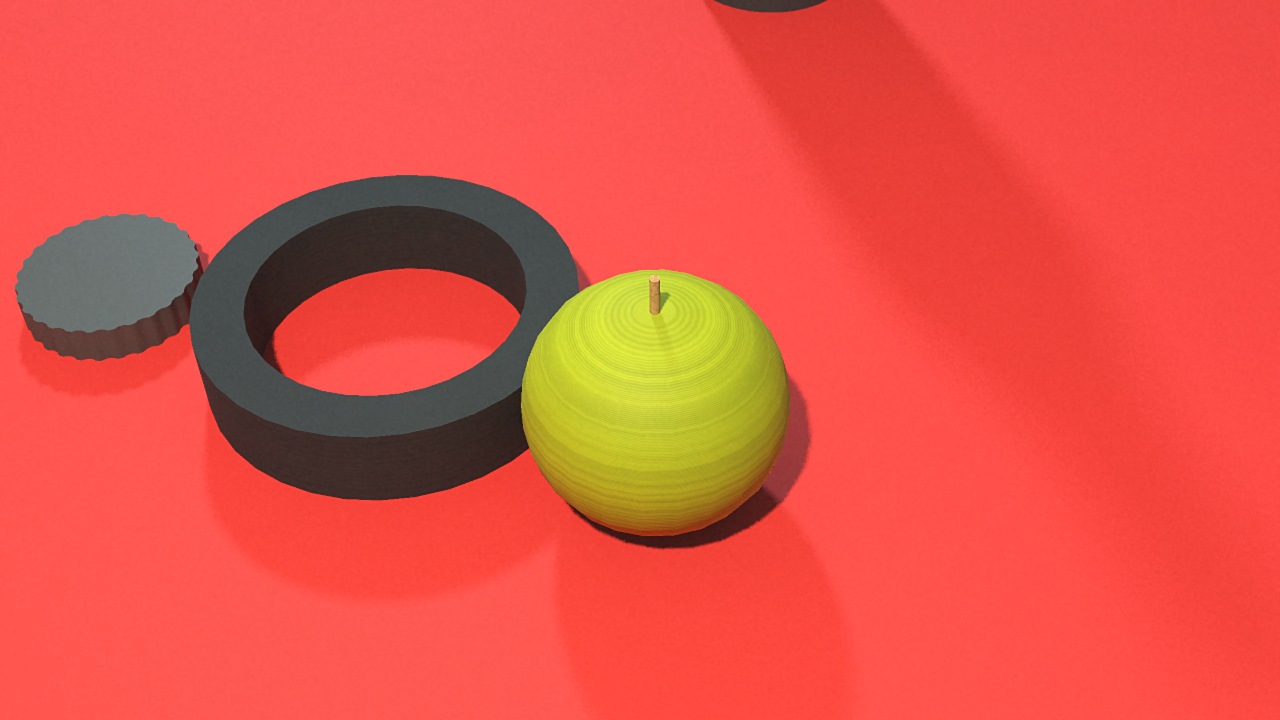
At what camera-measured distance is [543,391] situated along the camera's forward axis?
369 millimetres

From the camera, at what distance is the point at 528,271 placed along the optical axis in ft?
1.42

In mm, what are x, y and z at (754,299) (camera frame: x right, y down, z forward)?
(33, -18, 459)

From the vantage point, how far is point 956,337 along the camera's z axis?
0.45 m

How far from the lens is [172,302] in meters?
0.45

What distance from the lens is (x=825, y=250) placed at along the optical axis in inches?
18.67

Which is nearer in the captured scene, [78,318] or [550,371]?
[550,371]

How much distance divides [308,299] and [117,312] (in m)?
0.05

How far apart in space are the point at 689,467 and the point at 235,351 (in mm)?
131

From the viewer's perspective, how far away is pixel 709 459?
1.181 ft

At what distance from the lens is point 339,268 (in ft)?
1.52

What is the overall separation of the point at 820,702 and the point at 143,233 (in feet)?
0.80

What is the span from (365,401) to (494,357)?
0.04 m

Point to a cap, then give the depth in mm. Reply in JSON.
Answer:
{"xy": [109, 286], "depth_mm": 450}

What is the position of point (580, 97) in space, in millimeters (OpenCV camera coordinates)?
(-20, -88, 532)

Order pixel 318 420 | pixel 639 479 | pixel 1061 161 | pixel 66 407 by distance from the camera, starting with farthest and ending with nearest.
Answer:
pixel 1061 161, pixel 66 407, pixel 318 420, pixel 639 479

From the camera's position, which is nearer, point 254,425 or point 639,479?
point 639,479

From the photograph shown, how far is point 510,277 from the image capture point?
0.45m
